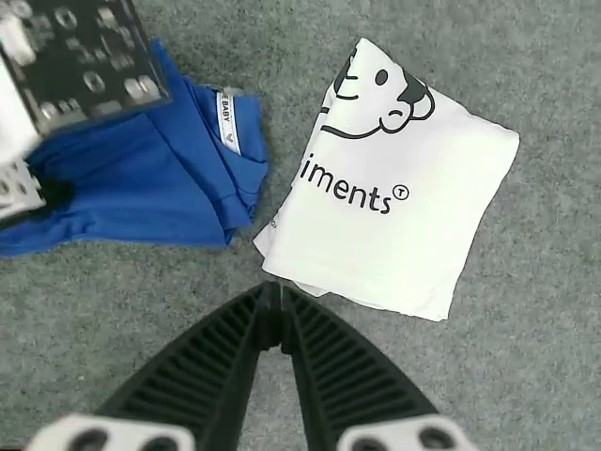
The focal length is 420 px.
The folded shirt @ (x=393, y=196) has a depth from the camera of 30 cm.
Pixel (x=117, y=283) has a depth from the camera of 28 cm.
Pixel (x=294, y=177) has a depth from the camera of 30 cm.
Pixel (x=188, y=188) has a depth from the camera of 26 cm.
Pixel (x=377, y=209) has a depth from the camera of 30 cm.
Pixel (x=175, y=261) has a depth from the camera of 28 cm.
